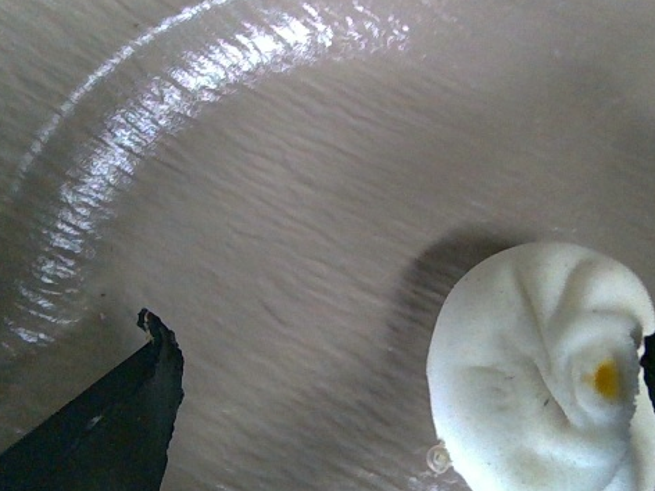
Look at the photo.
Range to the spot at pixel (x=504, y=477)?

9.6 centimetres

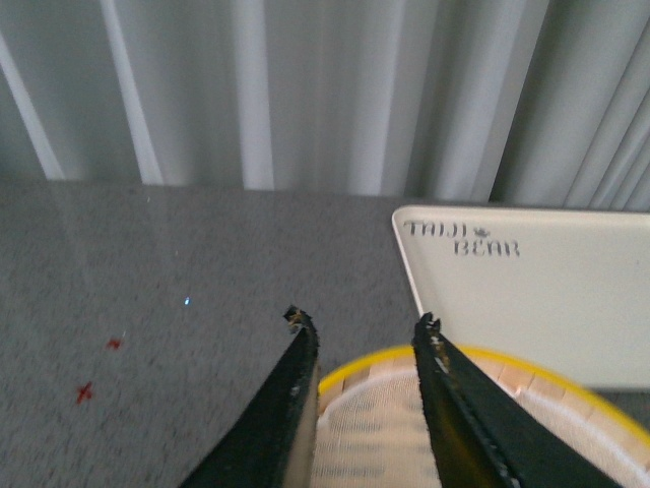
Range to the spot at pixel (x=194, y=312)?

36.2 centimetres

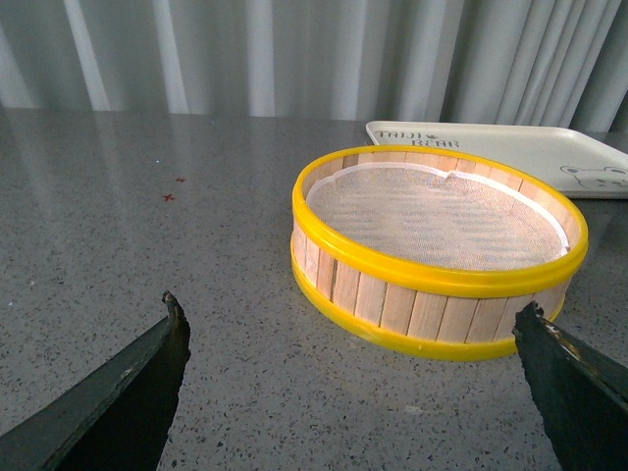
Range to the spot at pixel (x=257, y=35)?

64.3 centimetres

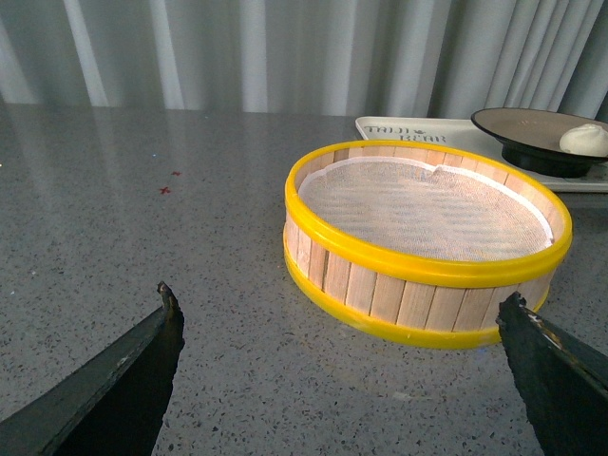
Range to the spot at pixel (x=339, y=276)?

24.6 centimetres

